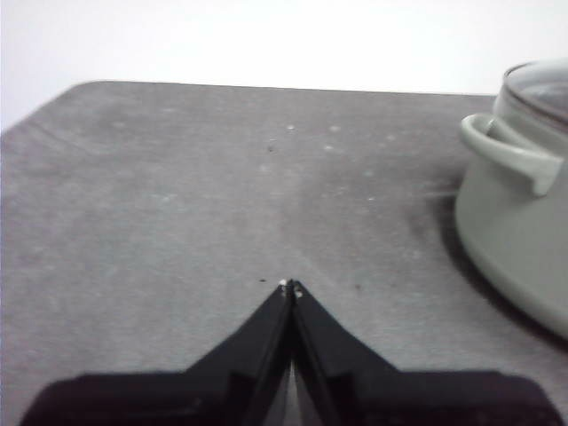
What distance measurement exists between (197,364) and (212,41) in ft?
2.32

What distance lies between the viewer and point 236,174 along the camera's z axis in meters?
0.45

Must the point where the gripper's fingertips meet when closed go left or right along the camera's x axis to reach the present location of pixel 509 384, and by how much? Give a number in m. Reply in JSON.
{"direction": "right", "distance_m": 0.030}

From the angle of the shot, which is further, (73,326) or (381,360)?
(73,326)

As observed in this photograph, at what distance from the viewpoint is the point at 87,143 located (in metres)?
0.50

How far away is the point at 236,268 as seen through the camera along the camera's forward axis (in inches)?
12.53

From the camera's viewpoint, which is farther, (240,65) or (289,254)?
(240,65)

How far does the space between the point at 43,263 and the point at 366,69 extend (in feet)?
2.01

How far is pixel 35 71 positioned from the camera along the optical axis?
0.71 m

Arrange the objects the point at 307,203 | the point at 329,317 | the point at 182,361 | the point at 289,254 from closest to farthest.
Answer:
the point at 329,317
the point at 182,361
the point at 289,254
the point at 307,203

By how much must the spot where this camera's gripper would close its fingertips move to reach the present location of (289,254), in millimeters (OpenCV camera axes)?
(-1, 7, 204)

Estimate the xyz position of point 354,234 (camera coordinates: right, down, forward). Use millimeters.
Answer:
(58, 19, 366)

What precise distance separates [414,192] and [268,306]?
1.178 ft

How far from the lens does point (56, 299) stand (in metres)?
0.28

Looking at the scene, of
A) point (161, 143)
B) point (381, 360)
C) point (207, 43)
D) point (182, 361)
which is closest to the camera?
point (381, 360)

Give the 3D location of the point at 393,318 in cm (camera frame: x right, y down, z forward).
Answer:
(7.2, 7.4, 28.4)

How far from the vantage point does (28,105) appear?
0.74 meters

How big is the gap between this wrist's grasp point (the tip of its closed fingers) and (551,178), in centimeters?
18.5

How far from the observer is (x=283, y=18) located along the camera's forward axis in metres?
0.68

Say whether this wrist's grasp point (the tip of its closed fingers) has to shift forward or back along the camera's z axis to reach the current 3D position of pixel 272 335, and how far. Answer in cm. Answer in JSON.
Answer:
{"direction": "back", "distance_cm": 3.9}

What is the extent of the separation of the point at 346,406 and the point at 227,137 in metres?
0.50

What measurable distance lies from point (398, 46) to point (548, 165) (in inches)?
21.93

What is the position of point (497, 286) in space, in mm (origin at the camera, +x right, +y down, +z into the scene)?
(147, 52, 287)

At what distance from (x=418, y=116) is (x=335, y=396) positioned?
63.5 centimetres

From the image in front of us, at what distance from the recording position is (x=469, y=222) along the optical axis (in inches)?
12.16

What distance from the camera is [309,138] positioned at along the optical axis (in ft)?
1.80

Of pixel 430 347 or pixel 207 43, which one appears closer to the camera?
pixel 430 347
